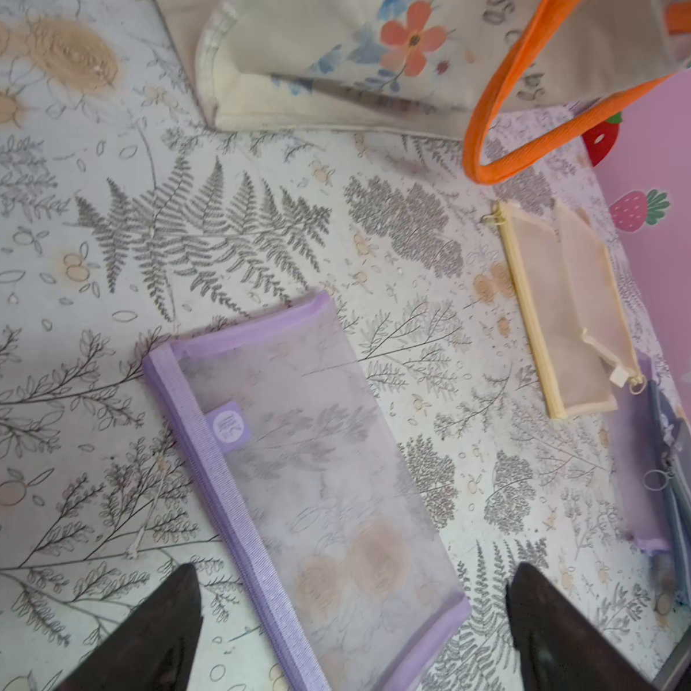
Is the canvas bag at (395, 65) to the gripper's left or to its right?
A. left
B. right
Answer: B. right
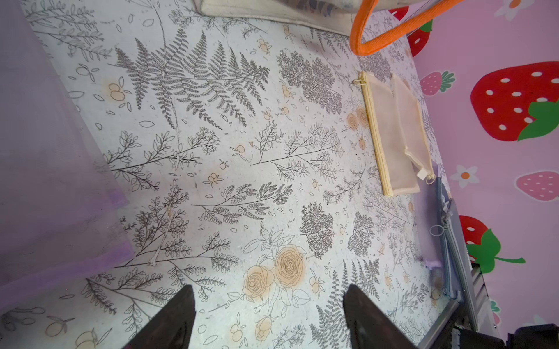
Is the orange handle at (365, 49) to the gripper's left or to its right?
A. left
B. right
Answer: B. right
